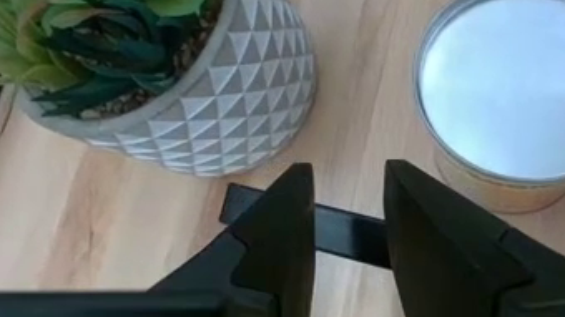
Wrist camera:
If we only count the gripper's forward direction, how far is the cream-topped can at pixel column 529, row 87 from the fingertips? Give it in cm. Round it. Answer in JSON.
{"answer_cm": 6}
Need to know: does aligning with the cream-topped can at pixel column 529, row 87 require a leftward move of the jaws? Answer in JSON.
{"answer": false}
